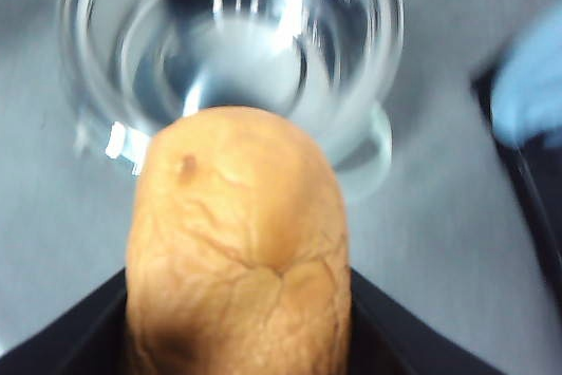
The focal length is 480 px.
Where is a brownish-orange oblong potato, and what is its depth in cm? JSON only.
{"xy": [238, 266], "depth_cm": 8.8}
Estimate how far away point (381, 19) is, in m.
0.329
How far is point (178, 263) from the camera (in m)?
0.090
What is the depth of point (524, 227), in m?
0.429
